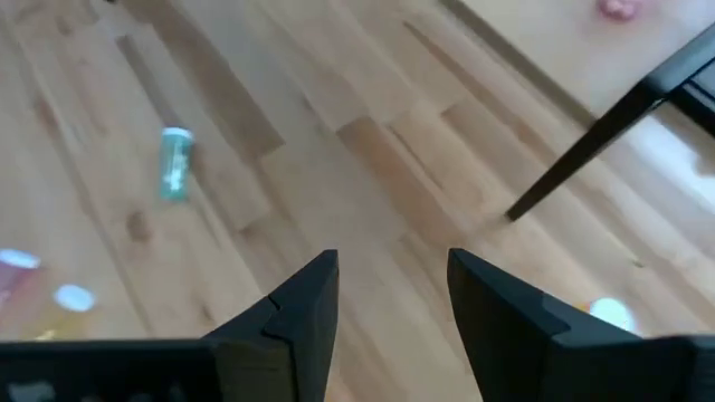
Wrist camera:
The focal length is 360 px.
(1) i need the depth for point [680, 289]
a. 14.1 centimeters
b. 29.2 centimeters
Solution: b.
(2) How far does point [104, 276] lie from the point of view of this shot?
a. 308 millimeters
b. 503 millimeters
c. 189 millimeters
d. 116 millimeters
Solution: a.
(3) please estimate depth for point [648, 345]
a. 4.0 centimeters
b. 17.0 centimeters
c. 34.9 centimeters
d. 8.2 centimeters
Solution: a.
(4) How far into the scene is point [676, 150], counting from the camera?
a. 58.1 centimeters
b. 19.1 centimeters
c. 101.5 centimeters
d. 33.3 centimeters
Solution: d.
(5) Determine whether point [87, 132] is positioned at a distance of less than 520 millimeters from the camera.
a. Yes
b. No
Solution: a.
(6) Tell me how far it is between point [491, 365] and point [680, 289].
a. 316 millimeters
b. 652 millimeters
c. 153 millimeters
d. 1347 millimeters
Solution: a.
